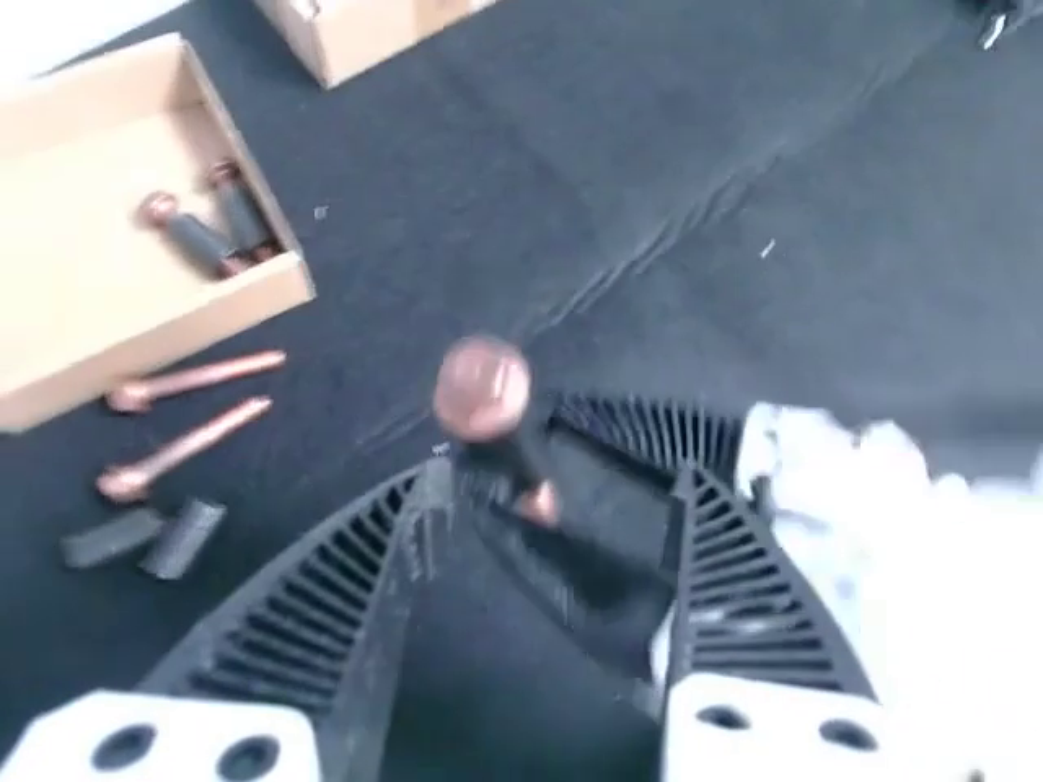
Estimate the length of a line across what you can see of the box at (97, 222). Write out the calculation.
Physical size: about 16.4 cm
Opposite edges: (32, 81), (163, 365)
Apparent size = sqrt((163 - 32)^2 + (365 - 81)^2) = 313 px
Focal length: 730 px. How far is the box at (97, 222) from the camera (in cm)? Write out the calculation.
Distance = focal length * physical size / apparent size = 730 * 16.4 / 313 = 38.2 cm
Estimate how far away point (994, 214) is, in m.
0.408
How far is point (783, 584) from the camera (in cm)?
9.6
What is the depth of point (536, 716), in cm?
31.4
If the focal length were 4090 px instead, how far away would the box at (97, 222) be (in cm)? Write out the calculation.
Distance = focal length * physical size / apparent size = 4090 * 16.4 / 313 = 214.3 cm
